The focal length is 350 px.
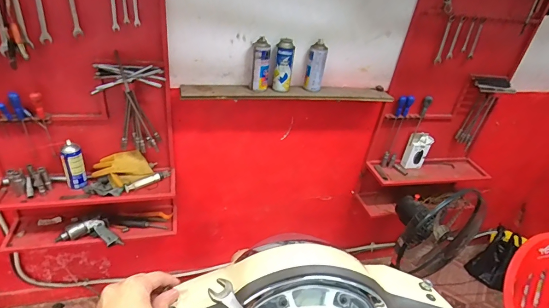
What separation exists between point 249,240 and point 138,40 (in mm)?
1019

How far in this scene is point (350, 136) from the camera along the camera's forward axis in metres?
1.491

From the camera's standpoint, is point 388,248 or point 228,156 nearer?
point 228,156

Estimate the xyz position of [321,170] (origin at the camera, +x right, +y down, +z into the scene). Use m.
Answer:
(0.215, 0.077, 1.580)

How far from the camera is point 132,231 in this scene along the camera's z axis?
1.322m

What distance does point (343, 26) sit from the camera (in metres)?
1.216

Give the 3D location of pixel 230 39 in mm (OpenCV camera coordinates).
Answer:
(-148, -383, 1156)

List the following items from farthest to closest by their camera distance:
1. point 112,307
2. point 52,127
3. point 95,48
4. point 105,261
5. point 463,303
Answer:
1. point 463,303
2. point 105,261
3. point 52,127
4. point 95,48
5. point 112,307

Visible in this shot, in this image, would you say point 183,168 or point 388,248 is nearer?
point 183,168

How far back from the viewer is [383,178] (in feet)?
4.943

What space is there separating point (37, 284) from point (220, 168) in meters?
0.941

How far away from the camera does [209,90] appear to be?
45.86 inches

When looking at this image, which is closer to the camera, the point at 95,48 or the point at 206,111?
the point at 95,48

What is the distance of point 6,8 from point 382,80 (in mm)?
1236

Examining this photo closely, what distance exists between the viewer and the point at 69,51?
102.1cm

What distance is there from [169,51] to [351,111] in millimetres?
721

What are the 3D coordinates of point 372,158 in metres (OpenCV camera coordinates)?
(0.451, 0.022, 1.590)

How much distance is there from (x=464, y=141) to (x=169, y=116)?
136.0 cm

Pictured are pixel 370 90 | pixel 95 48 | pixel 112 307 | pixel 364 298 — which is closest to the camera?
pixel 112 307

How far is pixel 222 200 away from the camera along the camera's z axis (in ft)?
5.061

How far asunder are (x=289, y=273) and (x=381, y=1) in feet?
3.505

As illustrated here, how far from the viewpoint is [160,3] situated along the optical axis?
1033 mm

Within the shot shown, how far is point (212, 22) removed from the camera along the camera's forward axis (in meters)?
1.110
